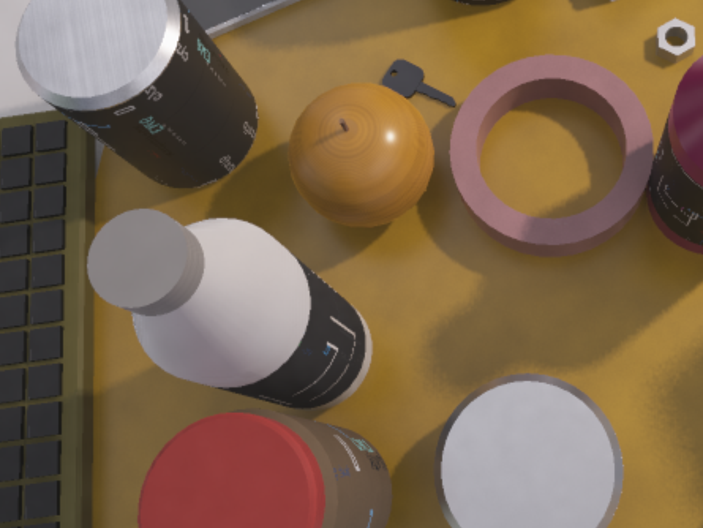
Query: Q: distance between the bottle located at x=231, y=309 and the surface at x=256, y=498?
Result: Close to 6.5 centimeters.
Query: Ranking the bottle located at x=231, y=309 and the surface at x=556, y=402 by distance from the camera, which comes out farther?
Result: the surface at x=556, y=402
Query: How far is the surface at x=669, y=269 from the surface at x=441, y=132?
Result: They're about 14.2 centimeters apart.
Query: Out of the surface at x=256, y=498 and the surface at x=384, y=329, which one is the farther away?
Result: The surface at x=384, y=329, it's more distant.
